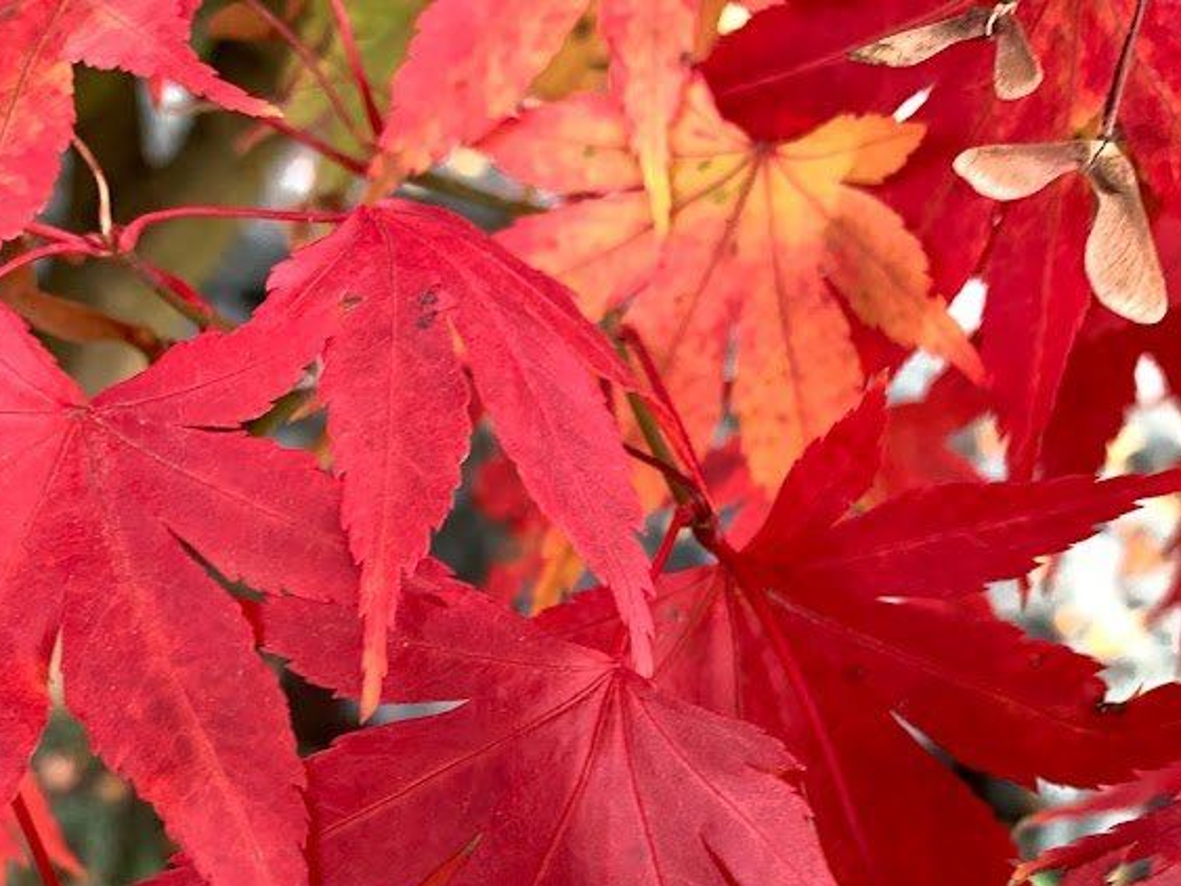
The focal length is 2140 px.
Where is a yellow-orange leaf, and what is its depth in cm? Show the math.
Pixel: (737, 259)
Edge pixels: (494, 137), (976, 372)
Size in the image = √((976 - 494)² + (372 - 137)²) = 536 px
Physical size ≈ 5.9 cm
Depth = focal length · physical size / size in the image = 2140 · 5.9 / 536 = 23.6 cm
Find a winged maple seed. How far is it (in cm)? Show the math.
Pixel: (1110, 227)
Edge pixels: (991, 143), (1169, 299)
Size in the image = √((1169 - 991)² + (299 - 143)²) = 237 px
Physical size ≈ 2.1 cm
Depth = focal length · physical size / size in the image = 2140 · 2.1 / 237 = 19.0 cm
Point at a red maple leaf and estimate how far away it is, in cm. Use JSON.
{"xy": [548, 872], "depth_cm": 19.4}
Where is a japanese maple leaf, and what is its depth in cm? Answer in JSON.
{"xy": [911, 674], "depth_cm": 20.9}
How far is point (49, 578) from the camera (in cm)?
18.0
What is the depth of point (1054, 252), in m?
0.21
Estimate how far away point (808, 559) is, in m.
0.21
